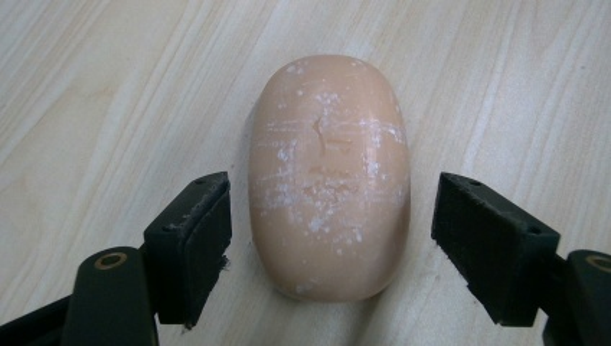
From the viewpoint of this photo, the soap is 10.3 cm away.
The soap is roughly 5.6 cm across.
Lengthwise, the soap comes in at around 8.8 cm.
